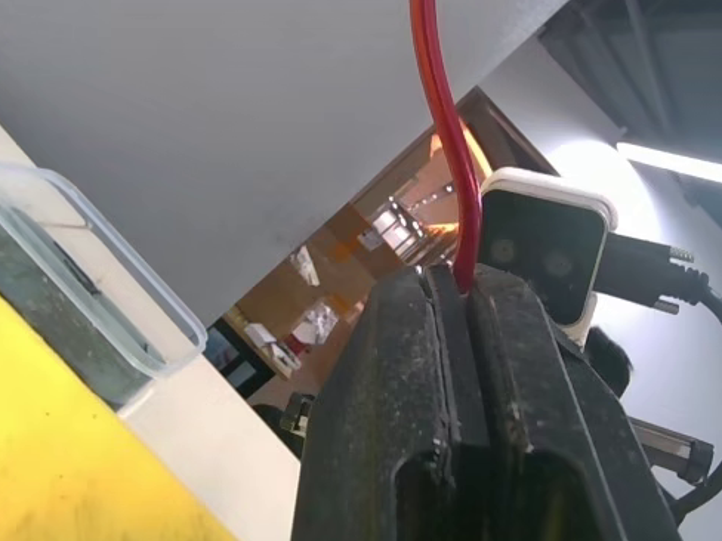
The camera sees the point at <420, 392> at a depth of 2.4 inches.
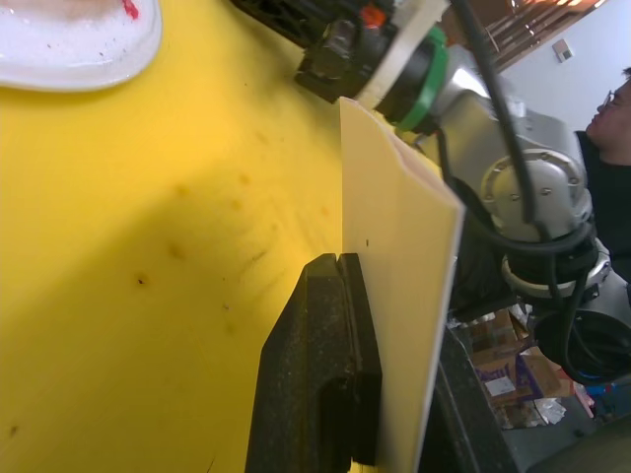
The camera sees the point at <90, 293> at a depth of 3.8 inches.
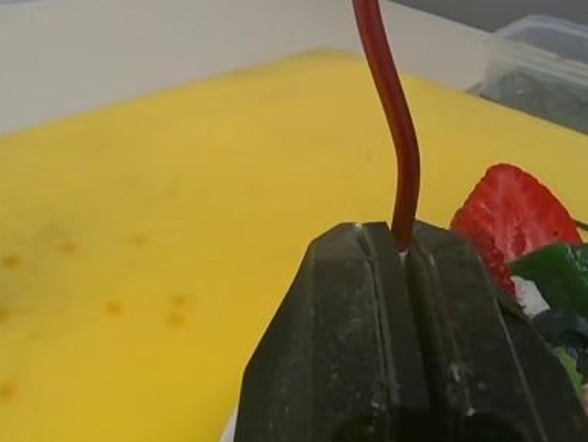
The camera sees the point at <248, 188> at a depth of 11.8 inches.
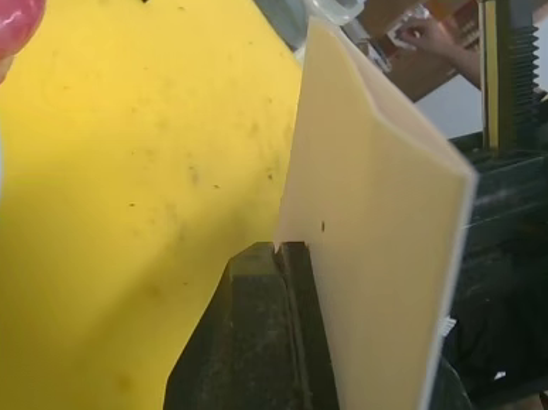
The camera sees the point at <231, 167> at a depth of 9.8 inches.
